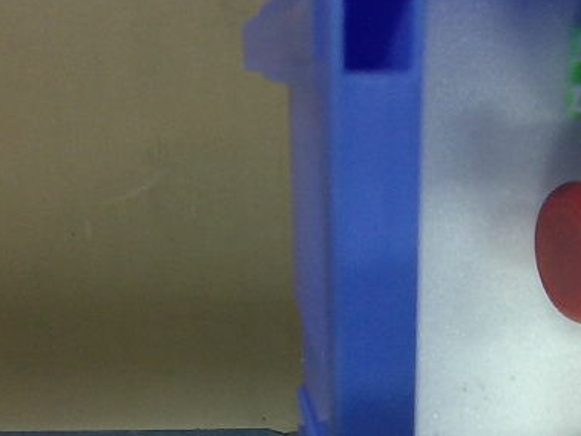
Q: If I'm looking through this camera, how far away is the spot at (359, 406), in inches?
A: Roughly 3.8 inches from the viewpoint.
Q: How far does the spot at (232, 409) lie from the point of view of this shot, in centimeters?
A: Close to 35.3 centimeters.
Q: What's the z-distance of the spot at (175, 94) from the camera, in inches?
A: Roughly 12.5 inches from the viewpoint.
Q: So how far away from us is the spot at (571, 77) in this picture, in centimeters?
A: Maybe 23.6 centimeters.
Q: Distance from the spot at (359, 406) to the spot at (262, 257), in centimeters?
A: roughly 23.9 centimeters
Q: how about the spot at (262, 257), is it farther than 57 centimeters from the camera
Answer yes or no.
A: No
